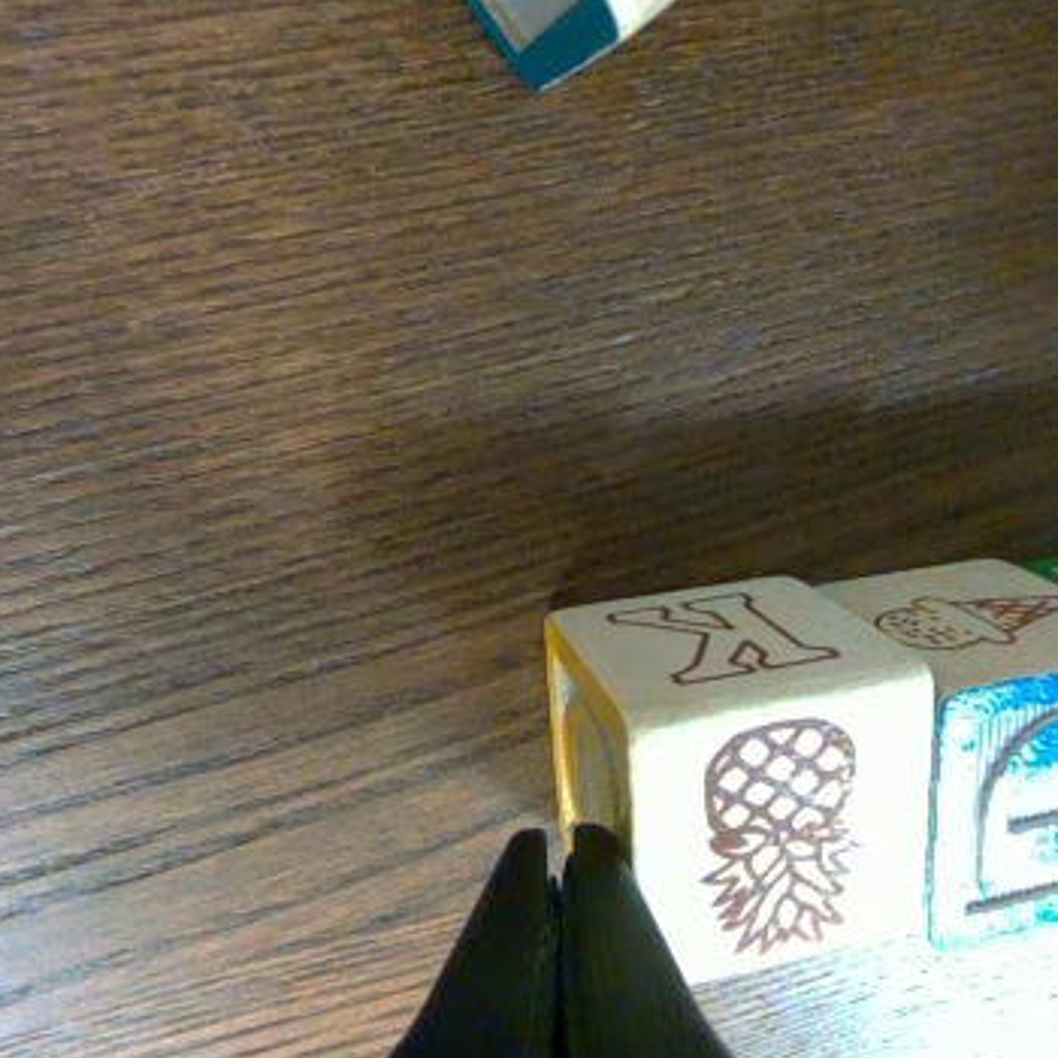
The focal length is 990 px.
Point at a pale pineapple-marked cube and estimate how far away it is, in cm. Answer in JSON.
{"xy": [739, 708], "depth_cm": 8.7}
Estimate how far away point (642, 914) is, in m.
0.07
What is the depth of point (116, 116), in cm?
8.9
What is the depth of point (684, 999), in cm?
6.3
